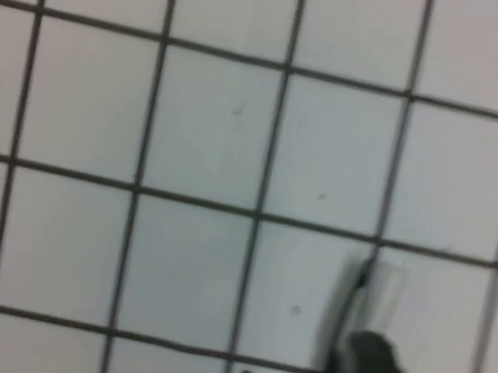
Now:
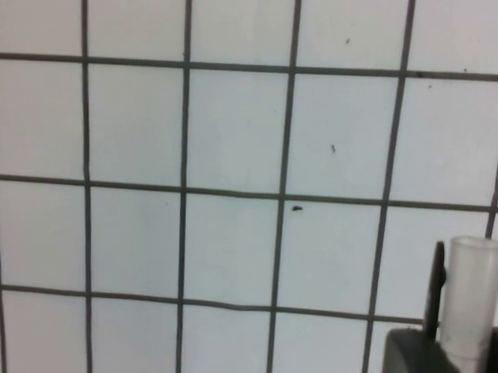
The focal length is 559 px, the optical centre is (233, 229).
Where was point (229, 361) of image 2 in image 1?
out of view
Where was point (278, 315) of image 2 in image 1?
out of view
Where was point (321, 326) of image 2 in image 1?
out of view
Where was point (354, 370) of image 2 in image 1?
out of view
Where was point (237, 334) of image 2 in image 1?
out of view
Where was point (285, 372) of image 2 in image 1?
out of view
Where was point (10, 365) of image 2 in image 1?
out of view
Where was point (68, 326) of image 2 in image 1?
out of view
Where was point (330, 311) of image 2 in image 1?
out of view
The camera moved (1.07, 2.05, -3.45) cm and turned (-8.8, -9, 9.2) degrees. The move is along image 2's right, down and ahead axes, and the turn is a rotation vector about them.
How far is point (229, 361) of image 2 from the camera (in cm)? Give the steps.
Match in image 1: out of view, so can't triangulate
Depth: about 32.5 cm
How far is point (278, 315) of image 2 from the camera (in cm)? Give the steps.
Match in image 1: out of view, so can't triangulate
Depth: about 31.7 cm
